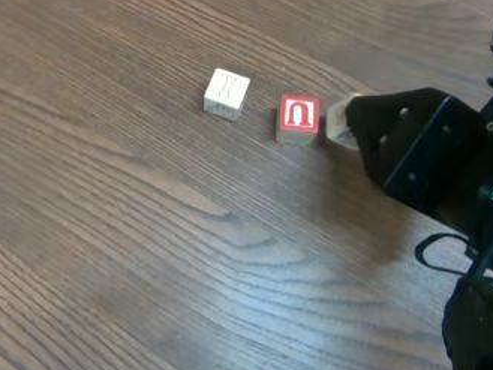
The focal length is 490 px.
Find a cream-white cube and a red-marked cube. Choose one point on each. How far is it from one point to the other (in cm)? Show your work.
Cream-white cube: at (224, 99), depth ≈ 39.6 cm
Red-marked cube: at (300, 108), depth ≈ 39.0 cm
Offset across the image ≈ 6.1 cm
Depth offset = 39.6 - 39.0 = 0.6 cm
Total distance = √(offset across the image² + depth offset²) = √(6.1² + 0.6²) = 6.1 cm
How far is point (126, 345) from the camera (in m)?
0.359
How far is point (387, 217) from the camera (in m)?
0.387
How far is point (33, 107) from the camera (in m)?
0.431
